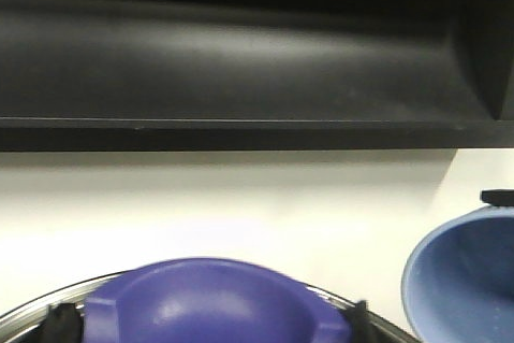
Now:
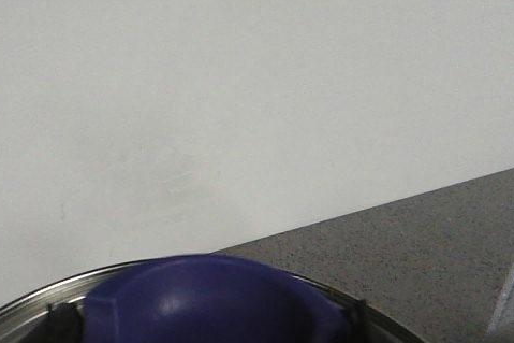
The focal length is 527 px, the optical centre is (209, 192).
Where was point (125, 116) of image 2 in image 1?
hidden
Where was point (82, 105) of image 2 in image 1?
hidden
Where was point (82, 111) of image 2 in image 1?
hidden
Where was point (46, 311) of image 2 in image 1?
on the gripper
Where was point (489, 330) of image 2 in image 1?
out of view
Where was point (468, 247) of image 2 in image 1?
out of view
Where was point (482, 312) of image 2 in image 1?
out of view
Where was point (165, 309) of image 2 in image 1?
moved
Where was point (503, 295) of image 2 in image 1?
out of view
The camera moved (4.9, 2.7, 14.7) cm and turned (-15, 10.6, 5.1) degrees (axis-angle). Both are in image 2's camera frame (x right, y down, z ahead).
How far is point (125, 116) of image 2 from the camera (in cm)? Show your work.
Same point in image 1: hidden, so can't triangulate
Depth ≈ 36.4 cm
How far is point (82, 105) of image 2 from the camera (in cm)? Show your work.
Same point in image 1: hidden, so can't triangulate
Depth ≈ 34.7 cm
